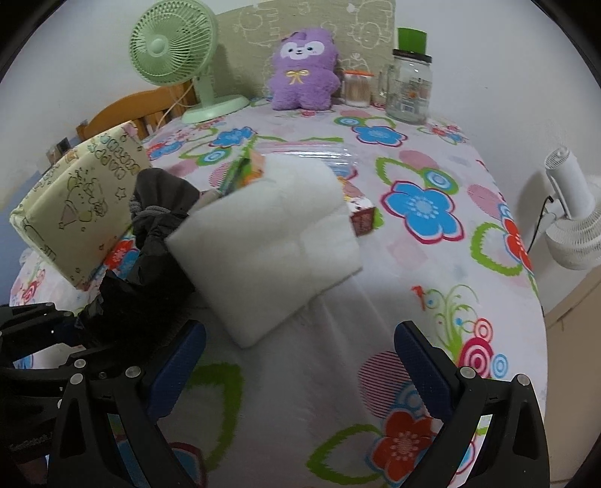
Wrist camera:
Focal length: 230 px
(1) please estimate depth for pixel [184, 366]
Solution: about 8.4cm
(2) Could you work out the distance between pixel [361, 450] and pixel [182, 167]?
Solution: about 33.8cm
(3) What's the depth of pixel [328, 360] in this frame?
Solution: about 11.2cm
